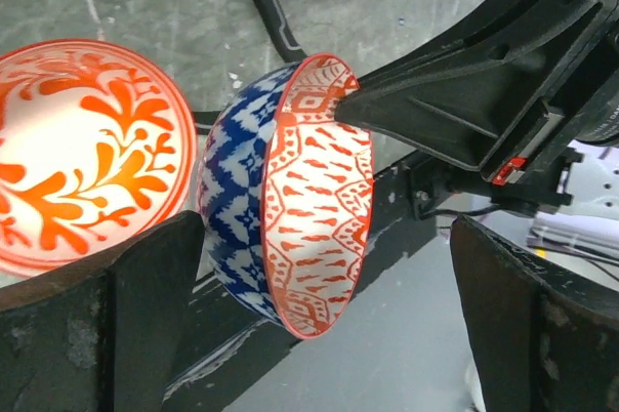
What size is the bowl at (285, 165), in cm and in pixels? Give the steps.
Actual span ~ 8.9 cm
Opposite edges: (274, 320), (295, 63)
Span in pixels = sqrt((295 - 274)**2 + (320 - 63)**2) = 258 px
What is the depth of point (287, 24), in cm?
35.4
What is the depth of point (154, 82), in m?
0.227
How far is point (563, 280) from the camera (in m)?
0.089
